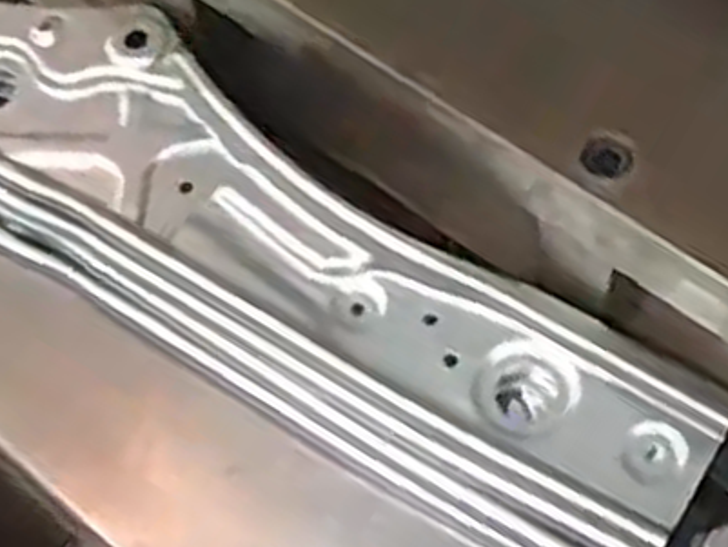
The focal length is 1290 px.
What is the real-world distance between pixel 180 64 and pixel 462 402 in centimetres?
21.0

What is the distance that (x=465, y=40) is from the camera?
61.3cm

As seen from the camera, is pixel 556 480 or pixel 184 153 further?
pixel 184 153

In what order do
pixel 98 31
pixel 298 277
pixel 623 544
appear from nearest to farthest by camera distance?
pixel 623 544 → pixel 298 277 → pixel 98 31

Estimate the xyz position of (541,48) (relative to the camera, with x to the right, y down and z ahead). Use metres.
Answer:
(0.083, -0.104, 0.596)

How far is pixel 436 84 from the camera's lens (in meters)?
0.621

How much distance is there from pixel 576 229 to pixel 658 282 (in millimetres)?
42

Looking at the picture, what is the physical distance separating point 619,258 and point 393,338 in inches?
4.15

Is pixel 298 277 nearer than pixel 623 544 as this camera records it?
No

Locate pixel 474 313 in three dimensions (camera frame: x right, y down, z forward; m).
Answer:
(0.048, 0.017, 0.561)

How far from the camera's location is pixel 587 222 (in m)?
0.565

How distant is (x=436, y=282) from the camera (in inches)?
22.94

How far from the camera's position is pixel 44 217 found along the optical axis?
0.647m

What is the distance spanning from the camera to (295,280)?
591 millimetres

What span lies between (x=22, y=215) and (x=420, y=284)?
21.2 cm

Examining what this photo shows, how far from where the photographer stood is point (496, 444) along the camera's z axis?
1.802 ft

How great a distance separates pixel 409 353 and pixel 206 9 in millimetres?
204

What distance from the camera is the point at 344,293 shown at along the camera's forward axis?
580 millimetres

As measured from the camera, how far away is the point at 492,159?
22.55 inches

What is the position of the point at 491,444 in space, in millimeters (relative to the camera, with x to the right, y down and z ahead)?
(54, 73, 550)

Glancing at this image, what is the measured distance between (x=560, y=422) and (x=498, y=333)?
46 mm

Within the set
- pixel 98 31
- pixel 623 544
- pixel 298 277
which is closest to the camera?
pixel 623 544
